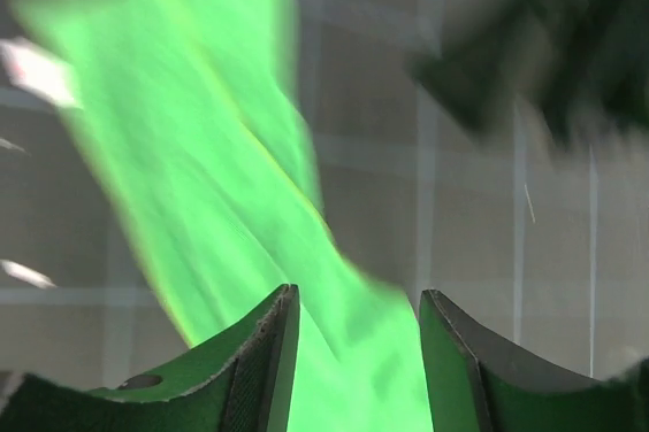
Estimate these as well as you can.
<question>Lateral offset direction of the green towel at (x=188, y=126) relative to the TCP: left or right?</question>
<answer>left</answer>
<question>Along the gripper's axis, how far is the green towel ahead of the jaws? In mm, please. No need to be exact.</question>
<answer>159</answer>
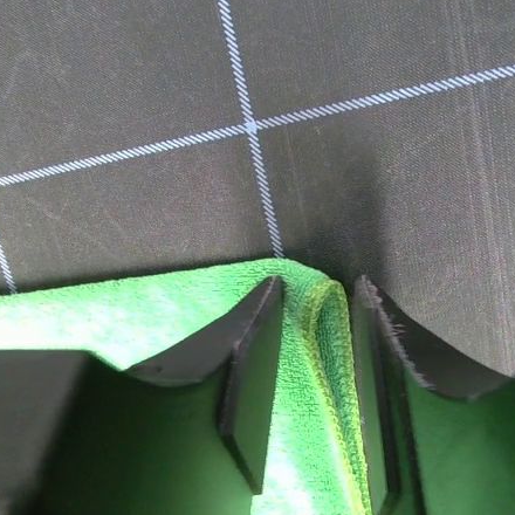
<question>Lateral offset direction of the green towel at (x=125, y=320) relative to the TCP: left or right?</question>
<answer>left</answer>
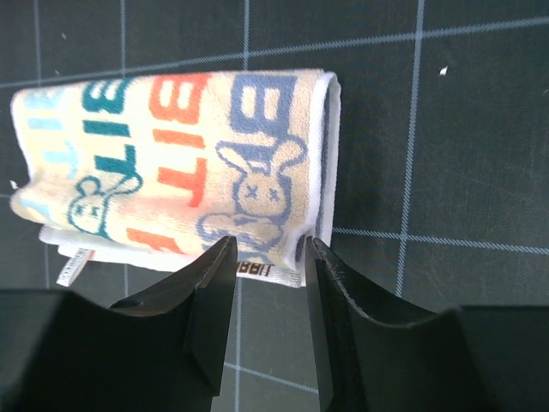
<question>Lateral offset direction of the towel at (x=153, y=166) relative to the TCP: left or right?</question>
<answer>left</answer>
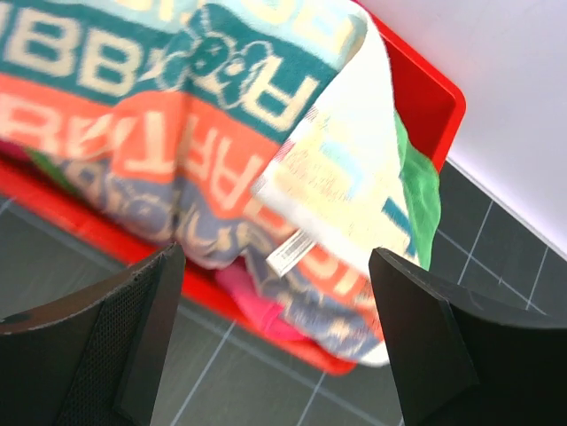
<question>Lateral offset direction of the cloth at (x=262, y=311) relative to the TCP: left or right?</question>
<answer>left</answer>
